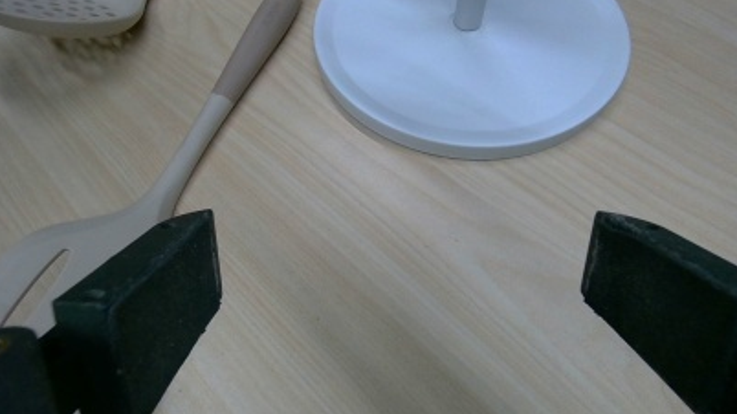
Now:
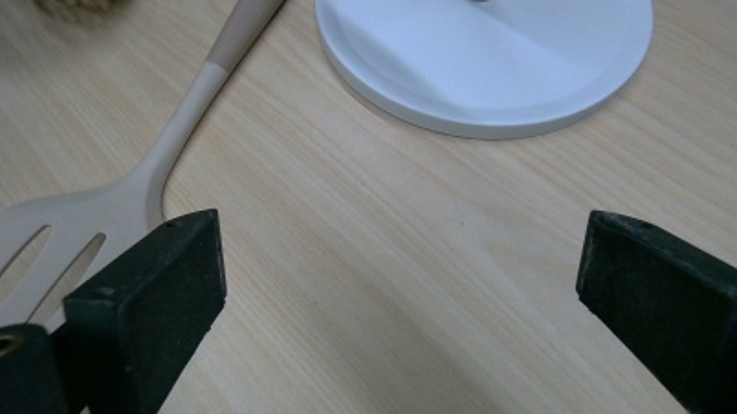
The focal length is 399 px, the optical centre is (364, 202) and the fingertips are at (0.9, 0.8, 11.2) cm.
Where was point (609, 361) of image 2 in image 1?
[601, 370]
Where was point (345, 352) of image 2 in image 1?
[347, 366]
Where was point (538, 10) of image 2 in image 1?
[522, 37]
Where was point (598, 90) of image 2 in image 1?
[582, 111]
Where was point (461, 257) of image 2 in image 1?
[456, 272]
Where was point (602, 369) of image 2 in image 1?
[594, 377]
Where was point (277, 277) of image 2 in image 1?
[281, 295]
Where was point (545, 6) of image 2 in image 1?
[529, 33]
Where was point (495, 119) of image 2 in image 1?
[485, 141]
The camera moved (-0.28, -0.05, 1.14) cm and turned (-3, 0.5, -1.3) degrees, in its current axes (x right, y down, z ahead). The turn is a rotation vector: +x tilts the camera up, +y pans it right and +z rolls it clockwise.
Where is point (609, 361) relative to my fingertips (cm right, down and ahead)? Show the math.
In image 1: (601, 370)
Lens distortion: small
With the camera's turn undone = (601, 370) rotated by (3, -0.5, 1.3) degrees = (588, 350)
Parallax in x = 588 − 609 = -21 px
Pixels from centre = 588 − 364 = 224 px
Depth = (focal length × move right − pixels from centre × move ahead) / parallax = (399 × (-0.28) − 224 × 1.14) / (-21) = (-111.72 − 255.36) / (-21) = -367.08 / (-21) = 17.5 cm
Right of the camera = (x − centre x) × depth / focal length = (609 − 364) × 17.5 / 399 = 10.7 cm
Down from the camera = (y − centre y) × depth / focal length = (361 − 202) × 17.5 / 399 = 7.0 cm
From the fingertips = (right, down, depth) − fingertips = (10.7, 7.0, 17.5) − (0.9, 0.8, 11.2) = (9.8, 6.2, 6.3) cm
Between the fingers? no
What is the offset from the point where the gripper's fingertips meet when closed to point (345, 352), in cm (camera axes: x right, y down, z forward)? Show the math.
In image 1: (347, 366)
Lens distortion: small
With the camera's turn undone = (347, 366) rotated by (3, -0.5, 1.3) degrees = (340, 342)
Parallax in y = 342 − 352 = -10 px
Pixels from centre = 342 − 202 = 140 px
Depth = (focal length × move down − pixels from centre × move ahead) / parallax = (399 × (-0.05) − 140 × 1.14) / (-10) = (-19.95 − 159.6) / (-10) = -179.55 / (-10) = 18.0 cm
Right of the camera = (x − centre x) × depth / focal length = (345 − 364) × 18.0 / 399 = -0.9 cm
Down from the camera = (y − centre y) × depth / focal length = (352 − 202) × 18.0 / 399 = 6.8 cm
From the fingertips = (right, down, depth) − fingertips = (-0.9, 6.8, 18.0) − (0.9, 0.8, 11.2) = (-1.8, 6.0, 6.8) cm
Between the fingers? no
